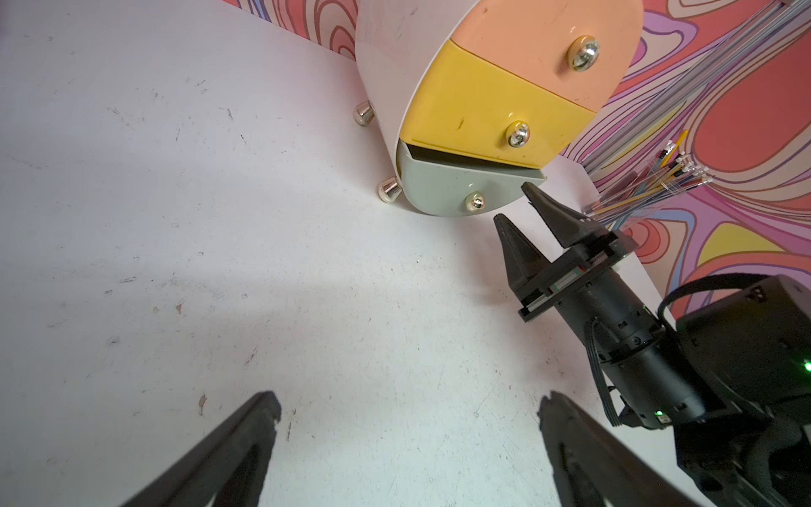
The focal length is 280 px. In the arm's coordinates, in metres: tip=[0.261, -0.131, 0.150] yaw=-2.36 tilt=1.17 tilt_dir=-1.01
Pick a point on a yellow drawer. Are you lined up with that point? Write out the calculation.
Yellow drawer: pixel (471, 99)
Spot straight below the gripper: (312, 444)
Error right in the image ≈ 0.046 m
Error up in the image ≈ 0.202 m
Image right, in the arm's axes = (cos(yaw), sin(yaw)) = (cos(-2.36), sin(-2.36)) = (-0.710, -0.704)
Image up, in the arm's axes = (-sin(yaw), cos(yaw)) = (0.704, -0.710)
Move = error right × image right + error up × image up = 0.046 × (-0.710, -0.704) + 0.202 × (0.704, -0.710) = (0.110, -0.176) m
Goal = tip + move = (0.261, -0.131) + (0.110, -0.176) = (0.371, -0.307) m
Distance to move = √(0.110² + (-0.176)²) = 0.208 m
Lined up (within 0.02 m)? 0.208 ≥ 0.02, so no
